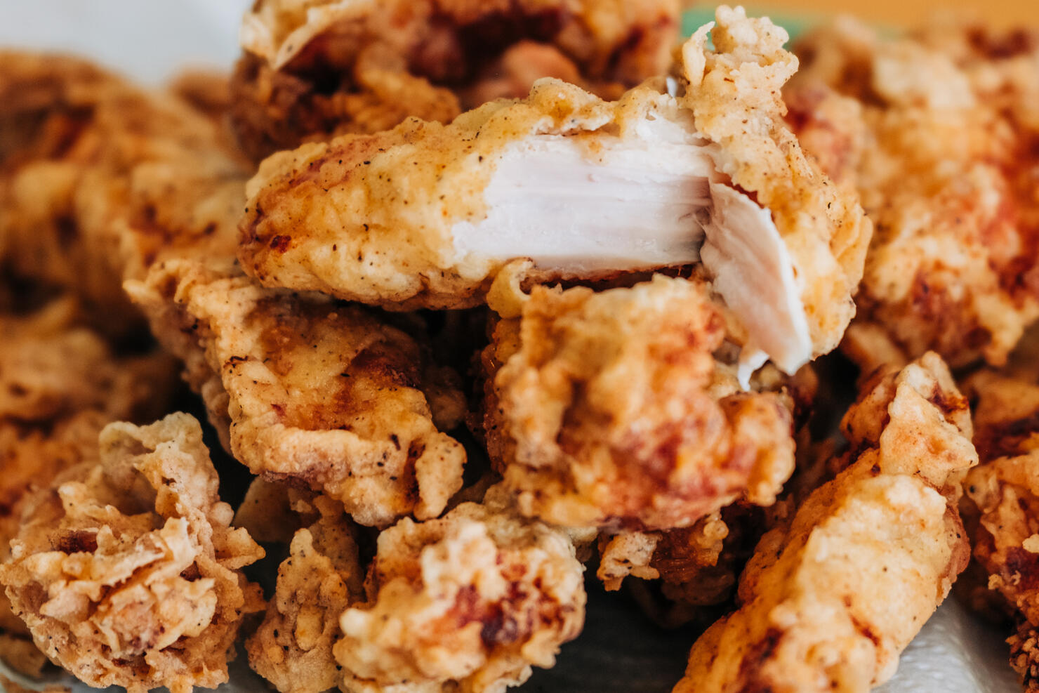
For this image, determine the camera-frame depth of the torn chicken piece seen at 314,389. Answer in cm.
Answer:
20.1 cm
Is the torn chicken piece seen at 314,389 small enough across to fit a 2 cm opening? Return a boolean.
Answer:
false
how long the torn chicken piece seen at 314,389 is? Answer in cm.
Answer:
6.0 cm
